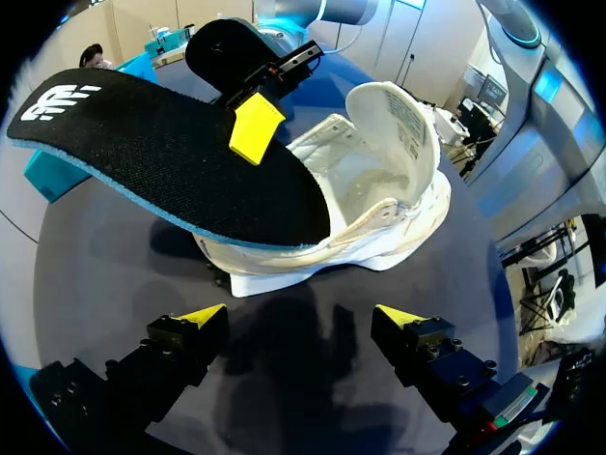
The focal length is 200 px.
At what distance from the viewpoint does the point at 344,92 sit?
15.20 inches

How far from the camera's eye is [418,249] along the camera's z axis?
22.6 cm

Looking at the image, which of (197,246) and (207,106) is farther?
(197,246)

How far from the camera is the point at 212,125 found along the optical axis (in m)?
0.09

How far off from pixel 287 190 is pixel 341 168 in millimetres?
76

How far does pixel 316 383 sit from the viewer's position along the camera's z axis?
15.4 centimetres

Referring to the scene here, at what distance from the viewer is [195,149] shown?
0.08 metres

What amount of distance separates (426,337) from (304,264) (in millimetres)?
87

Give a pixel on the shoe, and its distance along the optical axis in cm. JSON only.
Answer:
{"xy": [381, 208], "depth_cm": 11.3}

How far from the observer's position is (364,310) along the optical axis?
19.0cm

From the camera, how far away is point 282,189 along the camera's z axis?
0.384 feet

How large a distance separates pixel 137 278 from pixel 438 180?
0.36m

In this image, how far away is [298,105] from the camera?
0.34 meters

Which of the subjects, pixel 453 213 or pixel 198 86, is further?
pixel 198 86

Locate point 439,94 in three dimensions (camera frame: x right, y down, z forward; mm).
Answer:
(1709, -1677, 1712)

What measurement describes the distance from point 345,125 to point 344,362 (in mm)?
211

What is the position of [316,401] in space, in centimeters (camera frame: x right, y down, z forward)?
(1.3, 16.7, 14.4)

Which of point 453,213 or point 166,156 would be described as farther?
point 453,213
